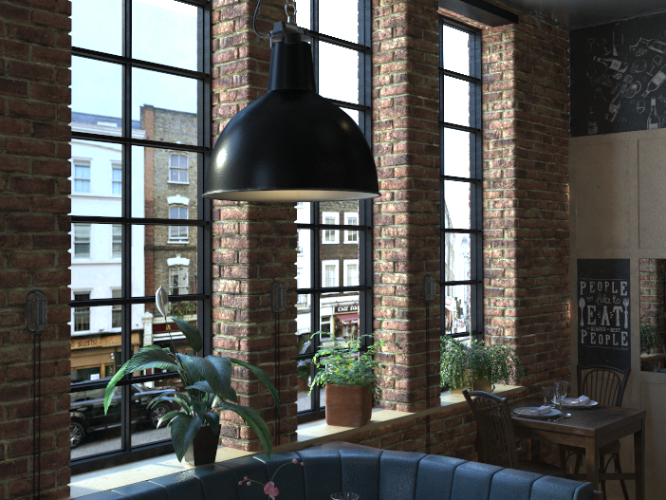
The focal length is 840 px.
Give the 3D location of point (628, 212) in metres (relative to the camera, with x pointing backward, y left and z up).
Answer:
(-5.88, -2.04, 0.26)

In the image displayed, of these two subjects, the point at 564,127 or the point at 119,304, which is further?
the point at 564,127

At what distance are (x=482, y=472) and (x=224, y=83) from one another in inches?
79.7

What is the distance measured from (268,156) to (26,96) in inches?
45.0

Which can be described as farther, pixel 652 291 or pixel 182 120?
pixel 652 291

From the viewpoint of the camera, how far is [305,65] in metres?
2.41

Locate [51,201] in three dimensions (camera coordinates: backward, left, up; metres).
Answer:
(-2.94, 1.01, 0.17)

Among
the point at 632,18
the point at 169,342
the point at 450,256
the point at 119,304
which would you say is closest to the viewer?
the point at 119,304

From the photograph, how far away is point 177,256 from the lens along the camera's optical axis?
3749 mm

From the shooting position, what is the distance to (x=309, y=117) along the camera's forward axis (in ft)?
7.47

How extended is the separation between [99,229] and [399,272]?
184 centimetres

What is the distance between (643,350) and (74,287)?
4.05m

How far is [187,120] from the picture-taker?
379cm

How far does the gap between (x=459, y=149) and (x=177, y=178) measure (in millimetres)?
2410

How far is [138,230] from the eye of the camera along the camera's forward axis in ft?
11.8

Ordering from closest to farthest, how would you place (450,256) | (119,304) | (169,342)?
(119,304), (169,342), (450,256)

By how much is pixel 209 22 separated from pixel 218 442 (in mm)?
1939

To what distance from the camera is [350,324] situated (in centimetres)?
469

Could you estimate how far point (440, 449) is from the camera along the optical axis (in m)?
4.85

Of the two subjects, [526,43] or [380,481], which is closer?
[380,481]

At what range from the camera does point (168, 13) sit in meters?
3.71

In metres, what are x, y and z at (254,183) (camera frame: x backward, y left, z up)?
(-2.22, 0.21, 0.18)

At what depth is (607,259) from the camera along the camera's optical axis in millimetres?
5978
